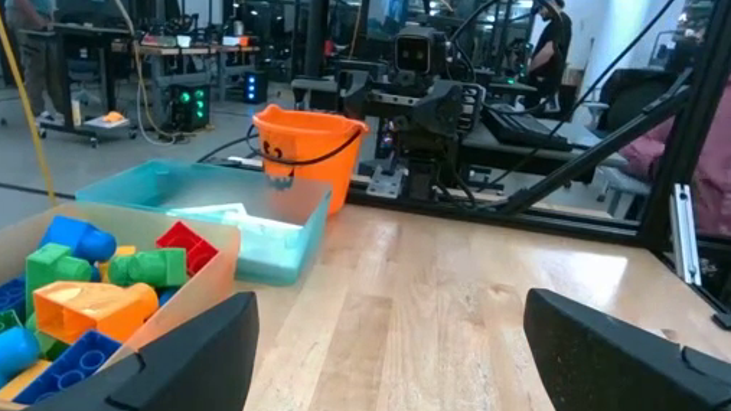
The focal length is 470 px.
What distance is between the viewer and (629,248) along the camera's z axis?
710mm

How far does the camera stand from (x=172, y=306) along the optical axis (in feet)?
1.04

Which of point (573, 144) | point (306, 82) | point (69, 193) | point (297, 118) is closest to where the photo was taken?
point (297, 118)

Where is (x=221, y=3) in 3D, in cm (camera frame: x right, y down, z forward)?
(-154.1, -214.9, 498.0)

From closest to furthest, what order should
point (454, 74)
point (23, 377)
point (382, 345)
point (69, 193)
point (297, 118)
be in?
point (23, 377) → point (382, 345) → point (454, 74) → point (297, 118) → point (69, 193)

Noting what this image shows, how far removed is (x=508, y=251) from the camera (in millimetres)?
641

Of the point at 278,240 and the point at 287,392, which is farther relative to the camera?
the point at 278,240

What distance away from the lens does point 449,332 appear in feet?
1.44

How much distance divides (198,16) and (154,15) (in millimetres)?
446

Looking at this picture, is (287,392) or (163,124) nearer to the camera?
(287,392)

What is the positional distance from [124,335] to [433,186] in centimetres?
54.2

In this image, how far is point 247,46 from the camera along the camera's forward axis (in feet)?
16.82

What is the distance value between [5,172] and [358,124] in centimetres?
339.3

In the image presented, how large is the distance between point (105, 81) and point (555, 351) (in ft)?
15.73

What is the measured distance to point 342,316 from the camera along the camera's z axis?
44.2 cm

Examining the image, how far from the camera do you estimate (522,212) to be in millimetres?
752

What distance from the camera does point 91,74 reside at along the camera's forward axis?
420.0 cm

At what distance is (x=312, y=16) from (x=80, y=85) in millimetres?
3958

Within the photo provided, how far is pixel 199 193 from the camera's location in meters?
0.65

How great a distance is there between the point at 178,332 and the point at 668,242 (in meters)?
0.78

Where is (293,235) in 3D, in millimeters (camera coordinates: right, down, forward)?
(-80, 34, 516)

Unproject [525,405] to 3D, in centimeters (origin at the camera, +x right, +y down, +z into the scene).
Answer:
(12.2, 15.3, 35.3)

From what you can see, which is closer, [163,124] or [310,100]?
[310,100]
